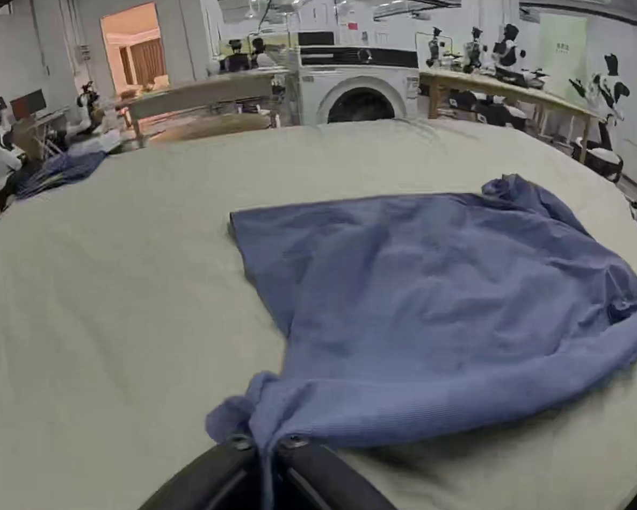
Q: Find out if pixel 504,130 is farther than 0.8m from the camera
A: Yes
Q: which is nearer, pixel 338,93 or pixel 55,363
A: Pixel 55,363
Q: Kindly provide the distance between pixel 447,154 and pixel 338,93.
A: 0.79m
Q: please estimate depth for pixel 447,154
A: 0.72m
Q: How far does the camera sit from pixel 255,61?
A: 2.32m
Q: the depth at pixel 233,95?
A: 1.33m
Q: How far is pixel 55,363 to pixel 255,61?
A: 2.78m
